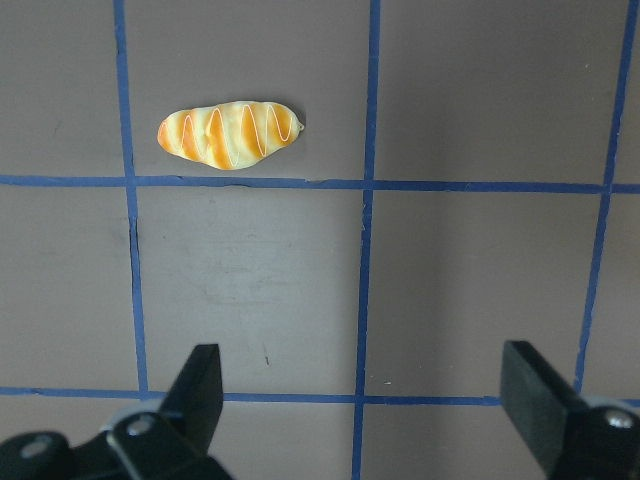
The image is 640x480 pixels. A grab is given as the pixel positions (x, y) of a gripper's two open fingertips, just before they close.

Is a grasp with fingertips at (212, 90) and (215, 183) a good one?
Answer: Yes

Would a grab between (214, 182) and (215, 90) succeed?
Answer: Yes

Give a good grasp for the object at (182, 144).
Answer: [[227, 92], [235, 179]]

